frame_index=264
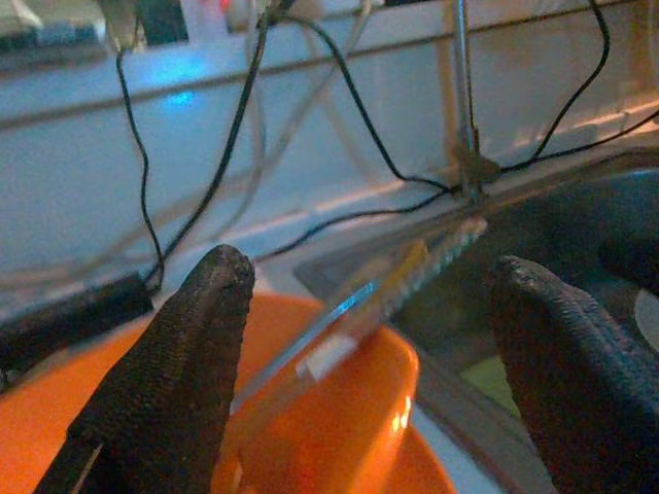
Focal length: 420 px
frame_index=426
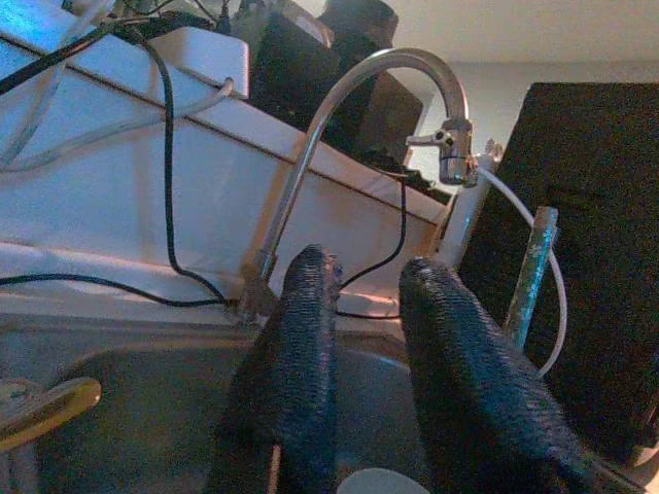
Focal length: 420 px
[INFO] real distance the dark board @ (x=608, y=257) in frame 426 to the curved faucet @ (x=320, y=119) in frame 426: 14.8 inches
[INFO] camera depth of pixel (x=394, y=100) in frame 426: 26.3 inches
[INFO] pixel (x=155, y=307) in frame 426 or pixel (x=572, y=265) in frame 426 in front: Pixel (x=155, y=307) in frame 426
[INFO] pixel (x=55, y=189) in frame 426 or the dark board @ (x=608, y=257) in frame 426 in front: Pixel (x=55, y=189) in frame 426
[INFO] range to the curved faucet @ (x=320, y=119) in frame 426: 17.7 inches
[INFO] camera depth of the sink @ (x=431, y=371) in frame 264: 9.6 inches
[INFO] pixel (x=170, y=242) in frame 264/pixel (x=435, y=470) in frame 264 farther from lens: Pixel (x=170, y=242) in frame 264
